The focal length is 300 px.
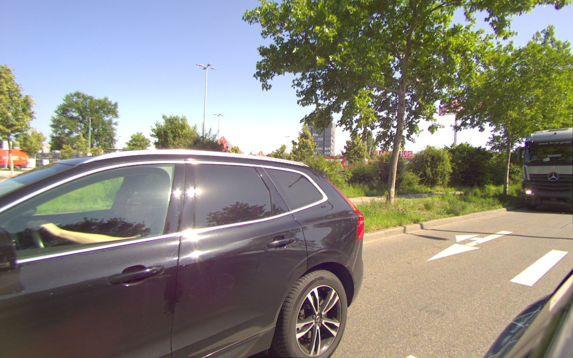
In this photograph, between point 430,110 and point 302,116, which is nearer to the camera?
point 302,116

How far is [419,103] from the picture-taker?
39.3 feet

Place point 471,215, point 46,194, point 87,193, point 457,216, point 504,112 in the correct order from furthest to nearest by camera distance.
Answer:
1. point 504,112
2. point 471,215
3. point 457,216
4. point 87,193
5. point 46,194

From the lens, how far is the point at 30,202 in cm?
141

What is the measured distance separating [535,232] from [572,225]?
258 cm

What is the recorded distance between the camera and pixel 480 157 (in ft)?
106

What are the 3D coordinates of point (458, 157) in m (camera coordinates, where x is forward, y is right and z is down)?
(31.13, 18.52, -1.78)

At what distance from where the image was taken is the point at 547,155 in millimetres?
14516

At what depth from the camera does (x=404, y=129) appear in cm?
1091

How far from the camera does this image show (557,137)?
13.6 meters

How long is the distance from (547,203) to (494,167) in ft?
98.2

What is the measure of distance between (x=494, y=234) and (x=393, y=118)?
6.92m

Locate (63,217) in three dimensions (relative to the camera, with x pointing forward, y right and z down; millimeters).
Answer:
(2682, -1988, 360)

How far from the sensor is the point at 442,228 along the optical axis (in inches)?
335

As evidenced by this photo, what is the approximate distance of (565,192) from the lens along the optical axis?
43.1ft

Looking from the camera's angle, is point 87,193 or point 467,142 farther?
point 467,142

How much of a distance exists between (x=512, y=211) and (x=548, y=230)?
18.9ft

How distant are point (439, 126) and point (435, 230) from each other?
6.34 m

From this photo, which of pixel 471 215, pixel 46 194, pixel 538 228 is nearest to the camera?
pixel 46 194

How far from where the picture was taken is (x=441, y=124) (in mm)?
12788

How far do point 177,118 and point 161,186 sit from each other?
114 ft

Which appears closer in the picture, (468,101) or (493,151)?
(468,101)

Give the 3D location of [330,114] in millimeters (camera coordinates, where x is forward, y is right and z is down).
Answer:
(13835, 2219, -2759)
